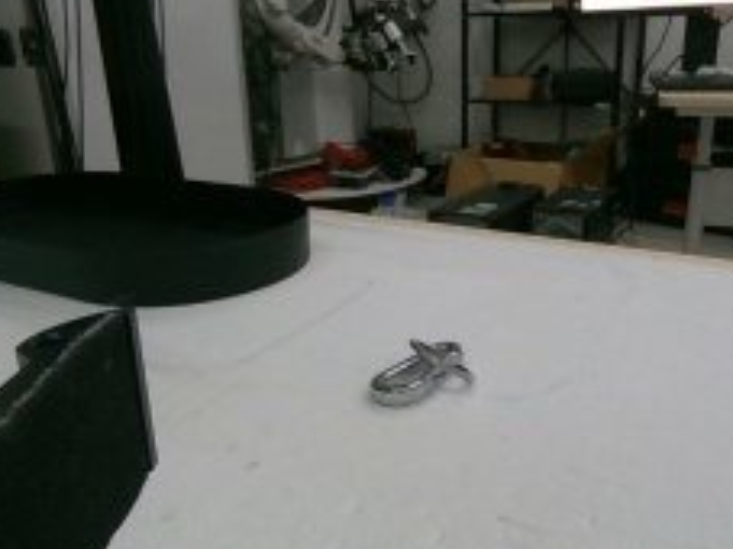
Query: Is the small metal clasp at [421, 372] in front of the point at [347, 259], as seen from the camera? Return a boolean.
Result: True
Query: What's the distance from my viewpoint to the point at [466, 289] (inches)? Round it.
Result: 15 in
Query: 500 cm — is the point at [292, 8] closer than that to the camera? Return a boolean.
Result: True
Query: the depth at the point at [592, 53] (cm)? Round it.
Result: 312 cm
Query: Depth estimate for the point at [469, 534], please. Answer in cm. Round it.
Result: 19 cm
